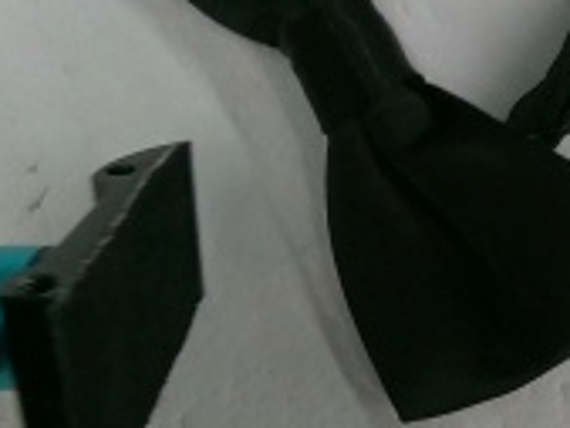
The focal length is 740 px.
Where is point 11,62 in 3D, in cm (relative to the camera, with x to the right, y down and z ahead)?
(-4.0, -2.3, 11.3)

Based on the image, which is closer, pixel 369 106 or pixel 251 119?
pixel 369 106

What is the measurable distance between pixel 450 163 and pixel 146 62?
0.053m

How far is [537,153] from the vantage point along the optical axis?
0.265 feet

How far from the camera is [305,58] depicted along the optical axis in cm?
9.0

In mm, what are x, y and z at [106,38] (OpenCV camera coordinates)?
(-27, -27, 114)

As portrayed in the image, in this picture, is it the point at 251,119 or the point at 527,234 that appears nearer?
the point at 527,234

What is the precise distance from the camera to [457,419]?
11.5cm

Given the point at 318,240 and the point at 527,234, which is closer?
the point at 527,234

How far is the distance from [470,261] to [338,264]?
0.057ft

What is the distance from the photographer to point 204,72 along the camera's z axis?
114mm

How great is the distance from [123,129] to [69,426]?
0.057 meters

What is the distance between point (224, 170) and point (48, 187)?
26mm

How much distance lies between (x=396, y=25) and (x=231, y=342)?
0.182 feet

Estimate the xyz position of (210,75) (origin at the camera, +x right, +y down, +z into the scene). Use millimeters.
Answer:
(-11, -21, 114)

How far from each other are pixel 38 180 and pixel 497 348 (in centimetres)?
7.0

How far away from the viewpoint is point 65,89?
0.373 ft

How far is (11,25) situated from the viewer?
0.372 feet

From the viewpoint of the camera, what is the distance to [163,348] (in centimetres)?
8.5

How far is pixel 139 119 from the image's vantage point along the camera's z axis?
114 mm

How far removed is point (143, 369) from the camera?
3.13 inches
